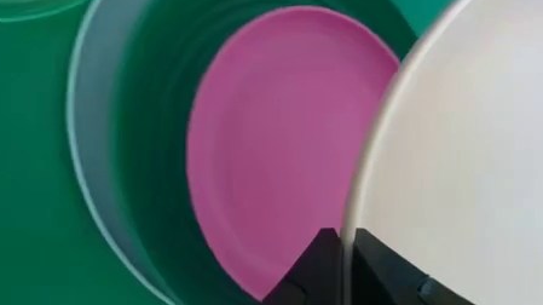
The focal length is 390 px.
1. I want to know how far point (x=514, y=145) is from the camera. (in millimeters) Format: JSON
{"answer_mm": 122}
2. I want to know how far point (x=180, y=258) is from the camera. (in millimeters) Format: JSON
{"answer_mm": 215}
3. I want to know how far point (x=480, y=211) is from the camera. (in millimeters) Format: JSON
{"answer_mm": 121}
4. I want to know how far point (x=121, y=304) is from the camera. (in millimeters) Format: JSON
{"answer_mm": 212}
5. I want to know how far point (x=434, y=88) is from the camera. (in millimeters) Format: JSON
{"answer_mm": 114}
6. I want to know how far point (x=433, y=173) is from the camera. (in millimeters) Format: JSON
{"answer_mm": 117}
